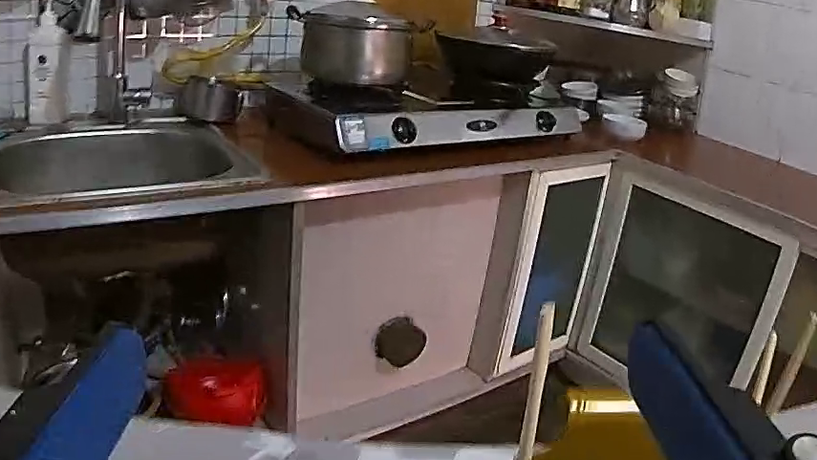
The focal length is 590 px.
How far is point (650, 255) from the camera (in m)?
1.450
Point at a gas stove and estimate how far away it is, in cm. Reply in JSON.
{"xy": [433, 112], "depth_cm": 120.0}
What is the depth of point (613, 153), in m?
1.469
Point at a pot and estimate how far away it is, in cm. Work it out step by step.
Pixel: (354, 43)
Opposite edges: (302, 40), (412, 37)
Span in pixels = sqrt((412 - 302)^2 + (40 - 37)^2) = 110 px
Real span ≈ 23.2 cm
Depth = focal length * real span / span in pixels = 590 * 23.2 / 110 = 124.4 cm
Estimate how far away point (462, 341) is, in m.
1.470
